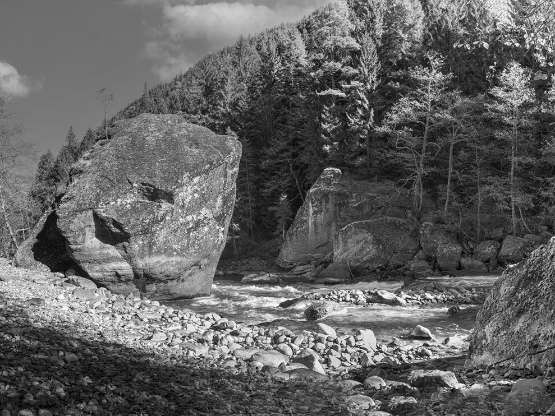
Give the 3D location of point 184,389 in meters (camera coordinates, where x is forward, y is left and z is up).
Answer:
(4.50, 0.95, -1.87)

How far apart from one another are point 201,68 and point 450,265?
50.8 m

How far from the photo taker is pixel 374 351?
26.2 feet

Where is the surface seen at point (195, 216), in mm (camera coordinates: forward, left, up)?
(13714, 2559, -271)

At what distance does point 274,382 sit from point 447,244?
19081 mm

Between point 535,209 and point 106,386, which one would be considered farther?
point 535,209

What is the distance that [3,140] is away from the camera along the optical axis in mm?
15941

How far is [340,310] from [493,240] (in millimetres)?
13591

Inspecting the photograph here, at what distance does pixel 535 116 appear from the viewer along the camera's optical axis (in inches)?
968

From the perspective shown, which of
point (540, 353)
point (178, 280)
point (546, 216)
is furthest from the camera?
point (546, 216)

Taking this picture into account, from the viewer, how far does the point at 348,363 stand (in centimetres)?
704

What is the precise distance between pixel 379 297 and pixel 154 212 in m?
7.72

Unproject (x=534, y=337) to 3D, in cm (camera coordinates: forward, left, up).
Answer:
(505, -301, -151)

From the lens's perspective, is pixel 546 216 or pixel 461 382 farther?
pixel 546 216

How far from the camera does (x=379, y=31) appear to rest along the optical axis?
30.7 meters

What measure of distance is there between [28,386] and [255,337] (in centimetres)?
509

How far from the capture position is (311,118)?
3227 centimetres

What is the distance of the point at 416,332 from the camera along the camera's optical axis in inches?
365

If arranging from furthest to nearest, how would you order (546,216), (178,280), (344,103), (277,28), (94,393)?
1. (277,28)
2. (344,103)
3. (546,216)
4. (178,280)
5. (94,393)

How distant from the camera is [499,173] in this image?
87.2 feet

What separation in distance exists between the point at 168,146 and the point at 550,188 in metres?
19.0

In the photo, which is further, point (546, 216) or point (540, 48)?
point (546, 216)

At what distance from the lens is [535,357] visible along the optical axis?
4942 mm
